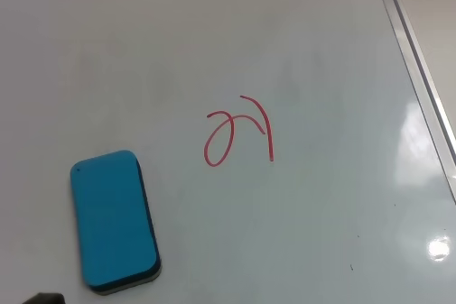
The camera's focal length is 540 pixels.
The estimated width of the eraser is 5.2cm.
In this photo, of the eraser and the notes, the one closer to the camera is the eraser.
